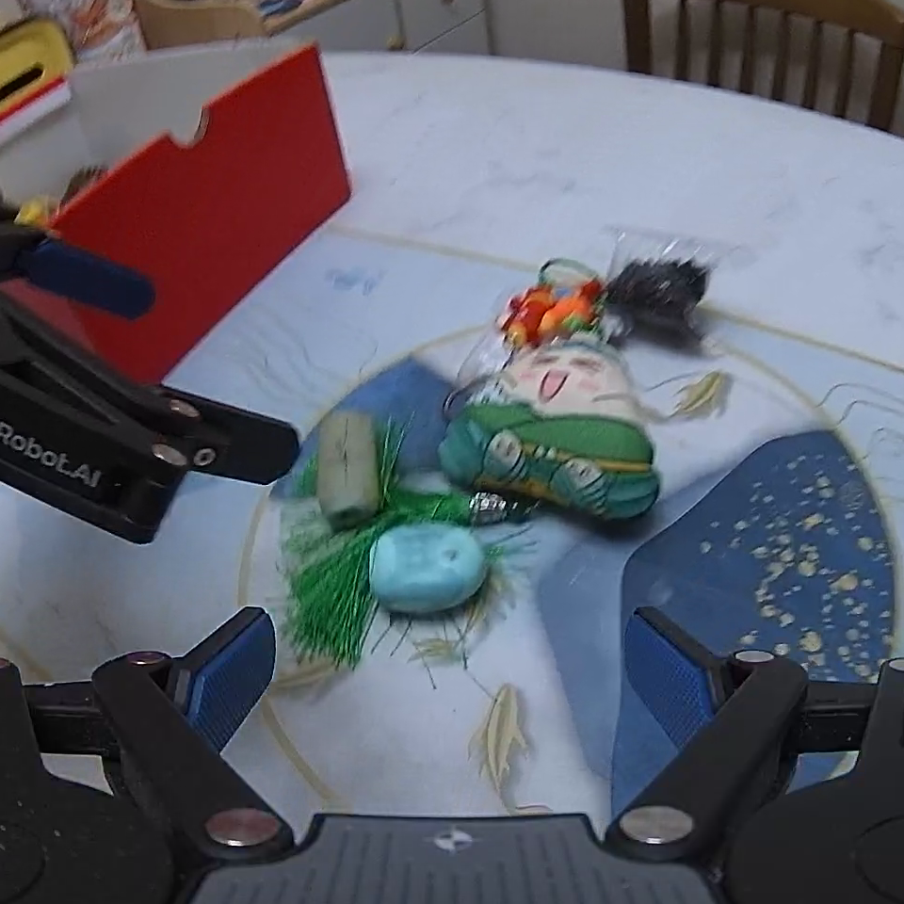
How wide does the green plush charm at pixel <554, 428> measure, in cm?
7 centimetres
